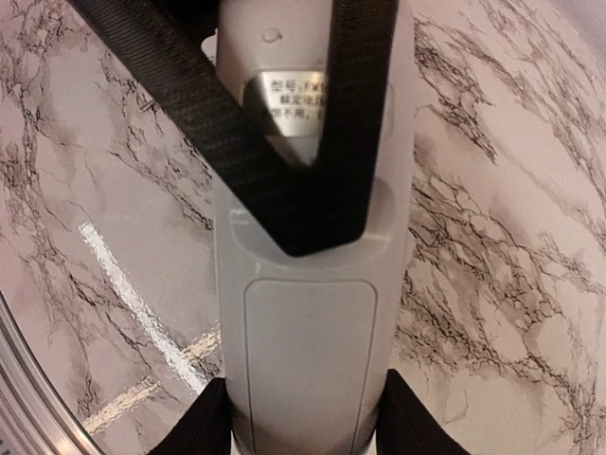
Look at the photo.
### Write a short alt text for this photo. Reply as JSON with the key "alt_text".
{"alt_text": "Close-up from a gripper camera of a pale plastic object with a printed label, above a marbled surface with dark veins."}

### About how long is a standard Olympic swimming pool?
A standard Olympic swimming pool is 50 metres long.

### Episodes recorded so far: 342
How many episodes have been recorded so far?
342 episodes

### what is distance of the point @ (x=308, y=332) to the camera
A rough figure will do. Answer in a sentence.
In this image, the depth of the point @ (x=308, y=332) is roughly 7 centimetres.

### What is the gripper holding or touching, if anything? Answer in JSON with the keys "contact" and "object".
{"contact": true, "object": "a pale grey or white plastic object with a printed label"}

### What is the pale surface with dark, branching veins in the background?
It is a marble or marble-patterned surface.

